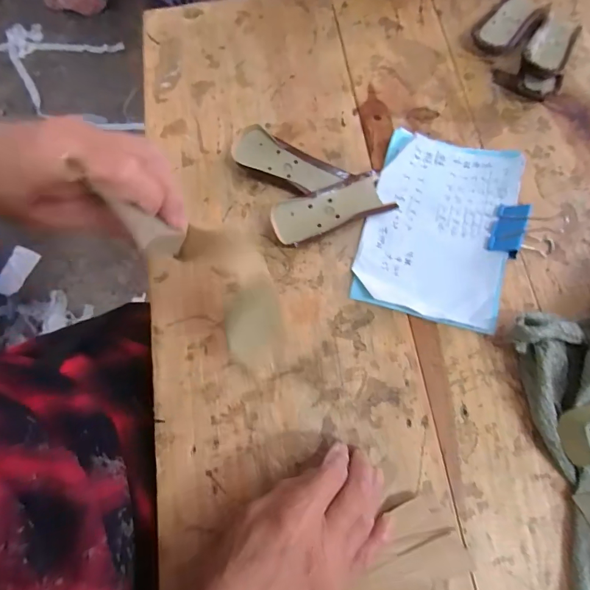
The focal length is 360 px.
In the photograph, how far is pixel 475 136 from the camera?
0.386 m

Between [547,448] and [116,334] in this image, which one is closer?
[547,448]

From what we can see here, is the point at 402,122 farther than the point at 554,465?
Yes

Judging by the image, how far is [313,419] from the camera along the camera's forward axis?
30.9 centimetres

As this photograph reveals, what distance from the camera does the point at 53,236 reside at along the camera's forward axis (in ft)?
3.706

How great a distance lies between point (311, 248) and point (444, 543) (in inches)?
10.51

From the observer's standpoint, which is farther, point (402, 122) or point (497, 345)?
point (402, 122)

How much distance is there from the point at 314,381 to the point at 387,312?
92 mm

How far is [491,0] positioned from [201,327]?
0.527m

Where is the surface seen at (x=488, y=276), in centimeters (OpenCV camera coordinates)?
(18.2, -1.7, 33.9)

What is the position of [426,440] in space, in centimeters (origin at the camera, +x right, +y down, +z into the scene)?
(11.0, 12.1, 30.2)

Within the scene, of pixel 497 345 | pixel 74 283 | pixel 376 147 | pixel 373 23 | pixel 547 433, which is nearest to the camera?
pixel 547 433

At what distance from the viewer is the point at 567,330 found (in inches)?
11.40

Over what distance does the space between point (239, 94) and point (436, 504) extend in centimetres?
44.4

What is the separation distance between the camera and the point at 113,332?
408 millimetres

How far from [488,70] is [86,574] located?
0.584m

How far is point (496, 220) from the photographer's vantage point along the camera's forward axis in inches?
13.85

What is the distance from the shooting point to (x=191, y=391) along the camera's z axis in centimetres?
31.6

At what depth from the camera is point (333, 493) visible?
24.1cm

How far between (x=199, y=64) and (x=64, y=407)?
1.273ft

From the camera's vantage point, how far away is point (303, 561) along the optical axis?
0.706ft

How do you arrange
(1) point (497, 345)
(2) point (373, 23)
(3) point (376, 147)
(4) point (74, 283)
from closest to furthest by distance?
1. (1) point (497, 345)
2. (3) point (376, 147)
3. (2) point (373, 23)
4. (4) point (74, 283)

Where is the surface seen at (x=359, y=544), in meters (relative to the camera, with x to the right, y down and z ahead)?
(0.042, 0.164, 0.237)
